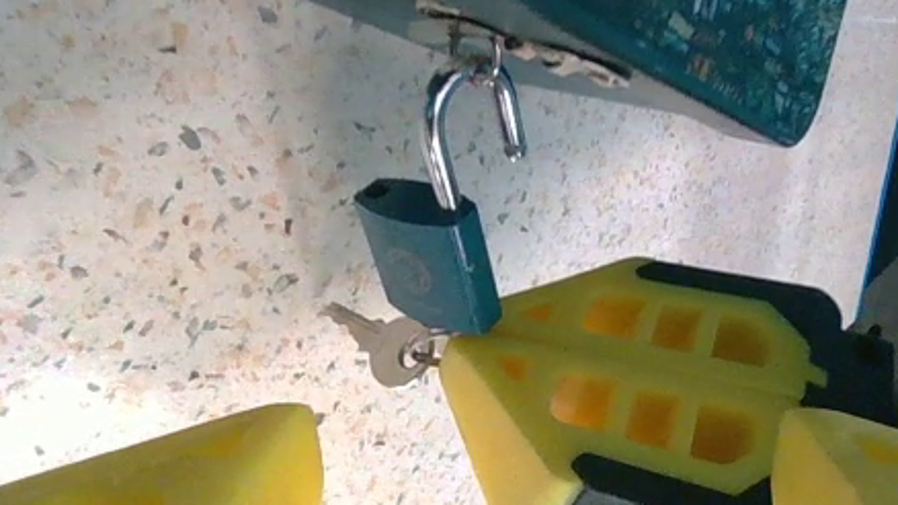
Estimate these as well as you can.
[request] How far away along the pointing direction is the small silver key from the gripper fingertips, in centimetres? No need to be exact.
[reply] 5 cm
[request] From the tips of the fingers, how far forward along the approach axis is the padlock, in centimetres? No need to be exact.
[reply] 5 cm
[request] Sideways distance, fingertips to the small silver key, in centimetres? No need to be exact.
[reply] left by 3 cm
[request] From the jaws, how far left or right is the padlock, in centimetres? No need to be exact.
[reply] left by 2 cm
